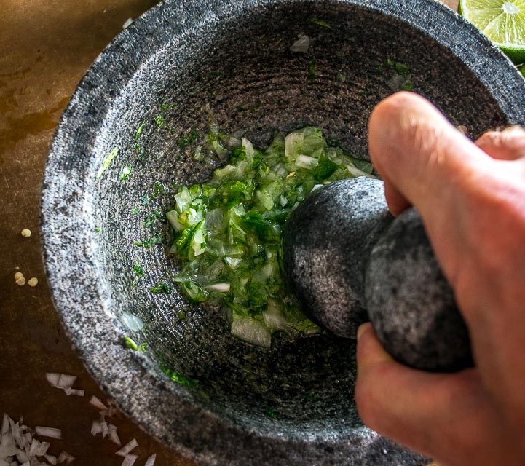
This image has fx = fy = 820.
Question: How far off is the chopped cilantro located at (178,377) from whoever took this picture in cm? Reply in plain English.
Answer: 32.9 centimeters.

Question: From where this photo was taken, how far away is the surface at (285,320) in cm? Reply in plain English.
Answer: Maybe 37.3 centimeters.

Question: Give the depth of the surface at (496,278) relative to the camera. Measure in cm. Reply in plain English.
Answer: 21.5 centimeters.

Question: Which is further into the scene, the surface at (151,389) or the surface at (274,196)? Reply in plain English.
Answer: It's the surface at (274,196).

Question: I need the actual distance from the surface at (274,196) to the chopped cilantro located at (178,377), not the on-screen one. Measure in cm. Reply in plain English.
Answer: My estimate is 10.0 centimeters.

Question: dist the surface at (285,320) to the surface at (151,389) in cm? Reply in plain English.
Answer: ~8.4 centimeters

